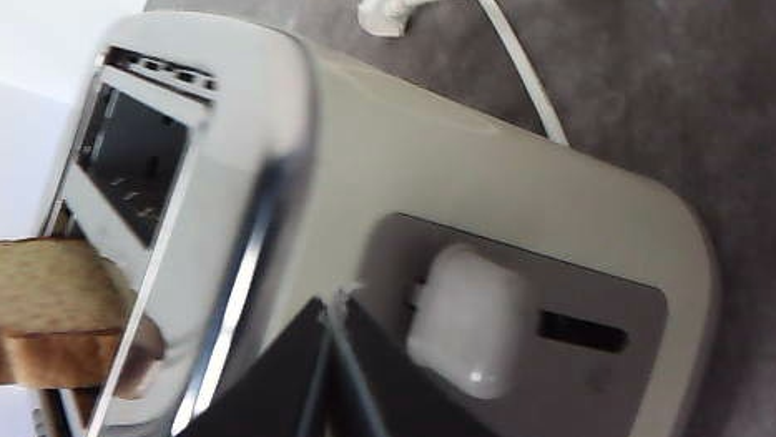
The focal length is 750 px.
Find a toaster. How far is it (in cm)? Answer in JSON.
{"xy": [250, 176], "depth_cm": 17.1}
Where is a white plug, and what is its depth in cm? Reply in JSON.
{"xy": [383, 12], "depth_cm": 47.9}
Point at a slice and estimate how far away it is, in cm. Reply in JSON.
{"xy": [27, 311], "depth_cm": 24.2}
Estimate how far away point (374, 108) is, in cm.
18.4
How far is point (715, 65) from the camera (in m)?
0.288
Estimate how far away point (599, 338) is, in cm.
21.4
